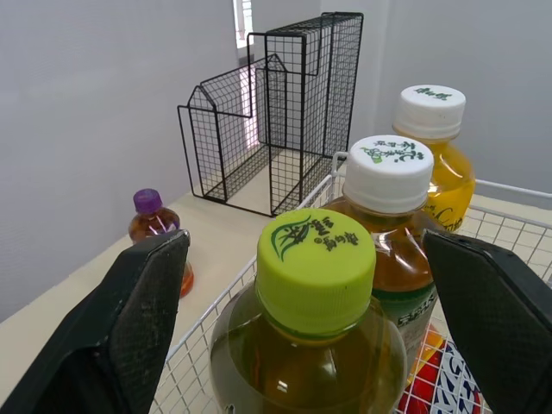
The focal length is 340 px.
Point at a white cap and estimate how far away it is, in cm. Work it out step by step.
Position in the image: (390, 167)
Edges: (346, 167), (430, 180)
Size in the image = √((430 - 346)² + (180 - 167)²) = 85 px
Physical size ≈ 2.9 cm
Depth = focal length · physical size / size in the image = 340 · 2.9 / 85 = 11.6 cm
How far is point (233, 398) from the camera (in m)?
0.099
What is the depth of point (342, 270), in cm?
7.8
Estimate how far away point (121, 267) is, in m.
0.070
